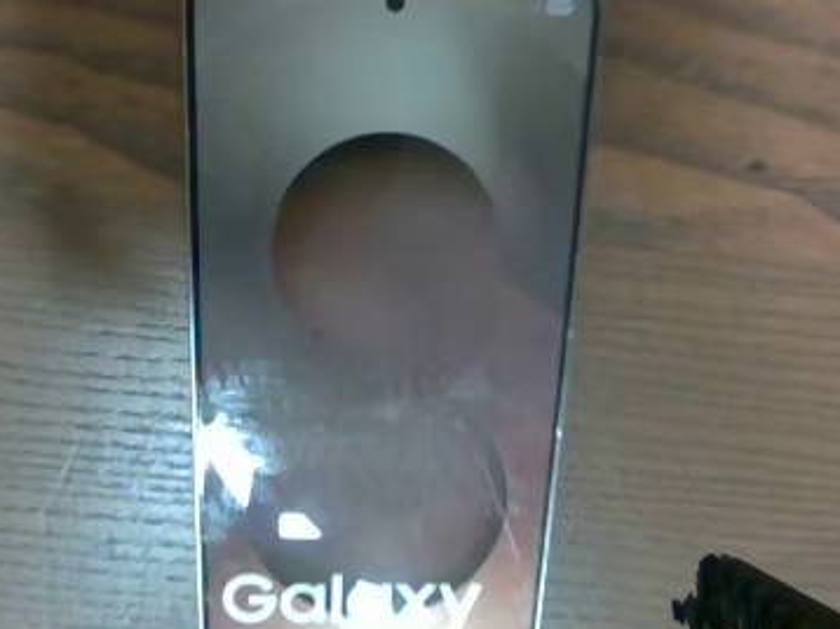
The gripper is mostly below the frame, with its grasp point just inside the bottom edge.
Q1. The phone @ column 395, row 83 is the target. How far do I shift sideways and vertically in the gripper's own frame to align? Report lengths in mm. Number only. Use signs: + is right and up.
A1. 13, 51

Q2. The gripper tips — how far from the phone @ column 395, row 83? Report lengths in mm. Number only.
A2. 93

